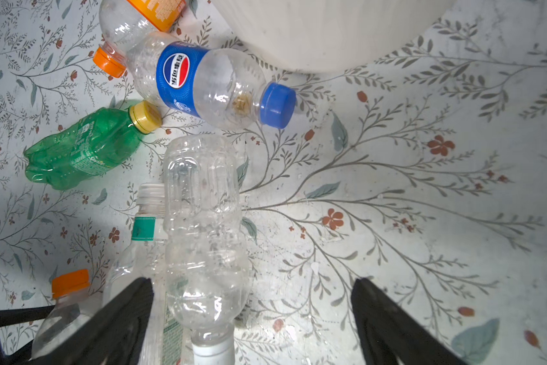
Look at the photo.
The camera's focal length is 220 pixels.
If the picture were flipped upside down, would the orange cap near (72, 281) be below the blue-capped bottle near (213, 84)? No
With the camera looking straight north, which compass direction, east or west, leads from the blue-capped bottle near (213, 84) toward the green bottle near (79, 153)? West
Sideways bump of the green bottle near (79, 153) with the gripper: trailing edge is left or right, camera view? Right
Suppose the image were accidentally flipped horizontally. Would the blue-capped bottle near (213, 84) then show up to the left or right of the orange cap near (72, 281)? Left
